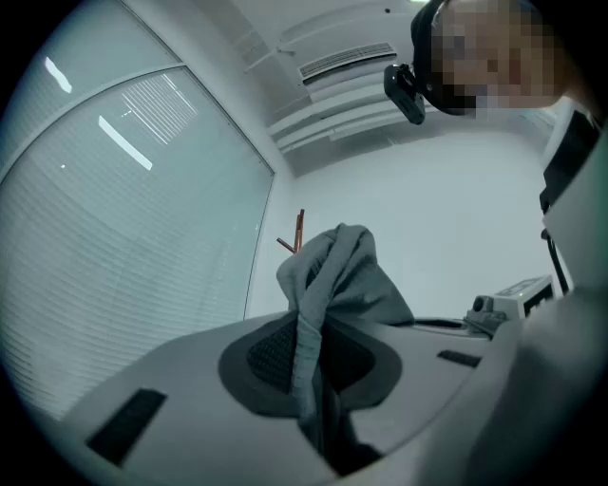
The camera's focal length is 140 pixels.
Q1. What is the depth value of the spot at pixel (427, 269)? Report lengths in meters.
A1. 0.526 m

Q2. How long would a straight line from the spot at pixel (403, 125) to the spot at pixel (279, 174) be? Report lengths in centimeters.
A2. 137.4 cm

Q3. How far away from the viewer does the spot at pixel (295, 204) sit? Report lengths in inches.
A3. 45.8 in

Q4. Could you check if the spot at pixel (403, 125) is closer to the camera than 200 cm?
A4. Yes

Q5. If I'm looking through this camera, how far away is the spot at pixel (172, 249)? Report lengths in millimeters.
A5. 383 mm

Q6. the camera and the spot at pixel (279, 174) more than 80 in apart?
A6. No

